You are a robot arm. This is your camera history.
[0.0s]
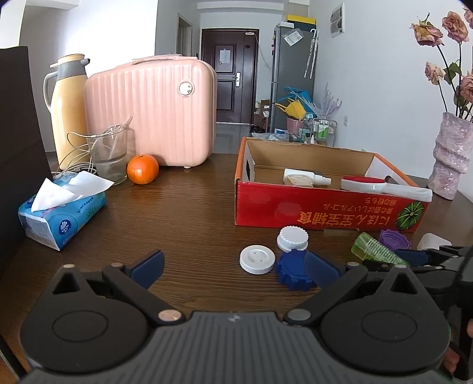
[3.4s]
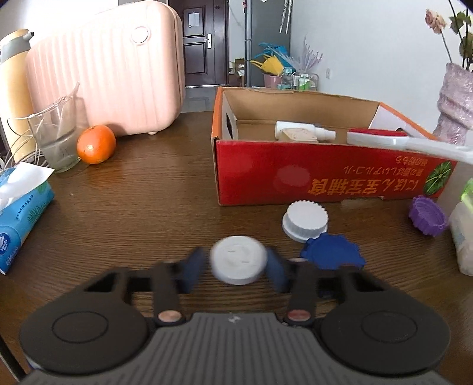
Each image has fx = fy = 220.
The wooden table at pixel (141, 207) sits 21 centimetres from the camera.
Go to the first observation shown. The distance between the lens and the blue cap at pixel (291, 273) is 21 centimetres.
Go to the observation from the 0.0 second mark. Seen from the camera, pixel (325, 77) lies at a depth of 210 centimetres.
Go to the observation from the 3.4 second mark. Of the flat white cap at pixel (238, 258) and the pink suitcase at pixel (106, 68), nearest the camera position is the flat white cap.
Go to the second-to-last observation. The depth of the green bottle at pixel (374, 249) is 23 centimetres.
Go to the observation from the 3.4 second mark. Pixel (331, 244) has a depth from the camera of 16 centimetres.
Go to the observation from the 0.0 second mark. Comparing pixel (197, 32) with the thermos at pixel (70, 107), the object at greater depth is pixel (197, 32).
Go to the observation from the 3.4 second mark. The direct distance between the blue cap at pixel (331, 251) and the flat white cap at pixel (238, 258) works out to 7 centimetres.
